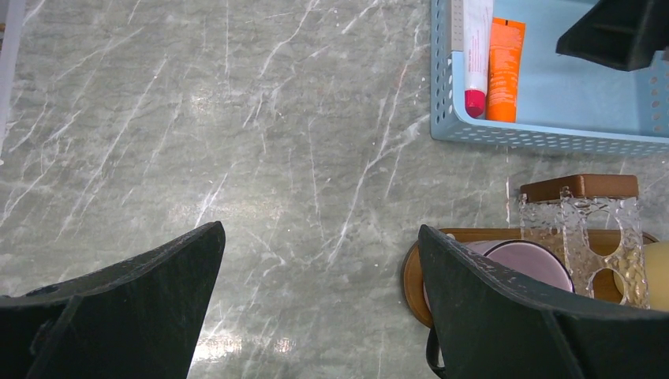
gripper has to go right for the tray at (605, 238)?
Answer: yep
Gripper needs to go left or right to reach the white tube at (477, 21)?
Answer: right
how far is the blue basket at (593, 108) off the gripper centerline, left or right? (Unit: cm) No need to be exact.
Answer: right 32
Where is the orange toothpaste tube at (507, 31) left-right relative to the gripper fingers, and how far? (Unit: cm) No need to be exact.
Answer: right 20
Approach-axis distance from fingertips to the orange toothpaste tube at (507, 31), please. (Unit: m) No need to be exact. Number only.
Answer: 0.31
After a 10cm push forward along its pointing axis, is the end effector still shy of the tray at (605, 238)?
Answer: nope
